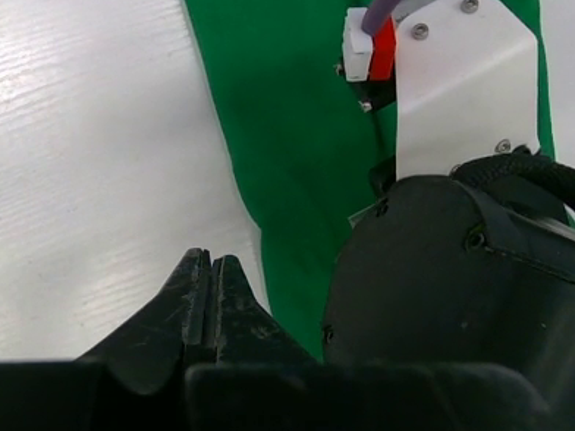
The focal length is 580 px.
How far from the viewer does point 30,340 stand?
0.967ft

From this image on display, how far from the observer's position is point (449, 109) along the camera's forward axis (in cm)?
19.7

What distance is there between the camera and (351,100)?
12.54 inches

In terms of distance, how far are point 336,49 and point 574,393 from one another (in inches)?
9.52

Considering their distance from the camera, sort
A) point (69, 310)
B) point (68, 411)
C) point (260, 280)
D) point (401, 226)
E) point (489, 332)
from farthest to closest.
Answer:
point (260, 280), point (69, 310), point (401, 226), point (489, 332), point (68, 411)

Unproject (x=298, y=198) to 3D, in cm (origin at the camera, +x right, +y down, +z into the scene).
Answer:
(0.6, -0.9, 31.9)

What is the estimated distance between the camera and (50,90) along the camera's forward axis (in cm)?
27.4

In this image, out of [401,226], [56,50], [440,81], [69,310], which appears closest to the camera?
[401,226]

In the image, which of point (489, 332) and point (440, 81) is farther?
point (440, 81)

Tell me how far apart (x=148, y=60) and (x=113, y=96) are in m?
0.025

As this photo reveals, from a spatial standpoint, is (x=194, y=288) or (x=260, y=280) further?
(x=260, y=280)

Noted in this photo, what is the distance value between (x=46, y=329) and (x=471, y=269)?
0.830 feet

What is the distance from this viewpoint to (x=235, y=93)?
0.300 metres

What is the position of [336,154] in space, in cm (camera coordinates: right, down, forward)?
(2.7, -3.4, 32.1)

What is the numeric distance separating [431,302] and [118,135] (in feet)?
0.713

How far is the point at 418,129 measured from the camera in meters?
0.199

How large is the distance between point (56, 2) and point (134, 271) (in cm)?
14.3

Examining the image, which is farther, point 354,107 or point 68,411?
point 354,107

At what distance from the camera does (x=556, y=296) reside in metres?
0.100

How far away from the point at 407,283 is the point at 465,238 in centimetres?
1.7

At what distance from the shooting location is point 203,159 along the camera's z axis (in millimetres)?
304

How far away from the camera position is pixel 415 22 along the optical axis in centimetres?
19.7

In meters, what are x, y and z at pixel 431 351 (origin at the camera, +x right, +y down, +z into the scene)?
(0.027, 0.025, 0.110)
